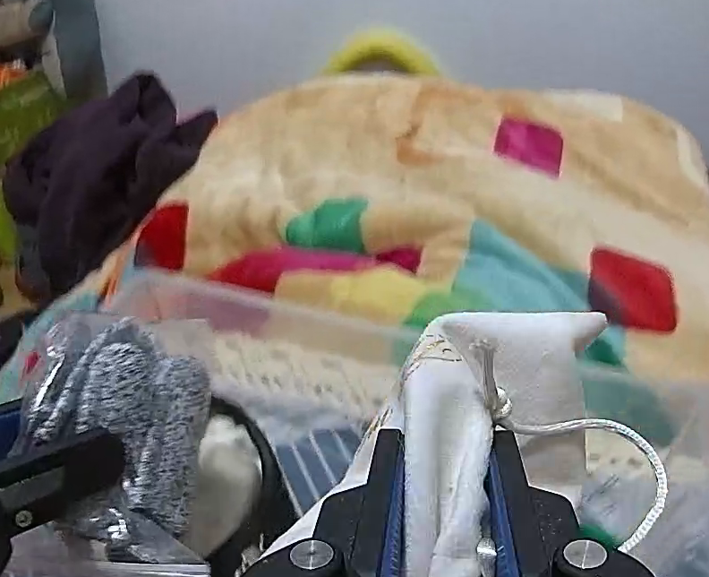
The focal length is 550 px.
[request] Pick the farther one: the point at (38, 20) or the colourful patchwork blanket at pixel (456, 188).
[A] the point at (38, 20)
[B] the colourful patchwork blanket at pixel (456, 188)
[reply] [A] the point at (38, 20)
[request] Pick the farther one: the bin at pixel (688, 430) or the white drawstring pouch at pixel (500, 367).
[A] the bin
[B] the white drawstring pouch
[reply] [A] the bin
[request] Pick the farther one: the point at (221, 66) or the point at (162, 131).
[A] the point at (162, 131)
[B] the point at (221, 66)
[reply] [B] the point at (221, 66)
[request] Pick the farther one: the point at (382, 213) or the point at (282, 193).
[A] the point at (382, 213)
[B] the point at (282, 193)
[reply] [B] the point at (282, 193)
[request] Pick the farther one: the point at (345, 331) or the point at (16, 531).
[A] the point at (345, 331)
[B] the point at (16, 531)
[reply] [A] the point at (345, 331)
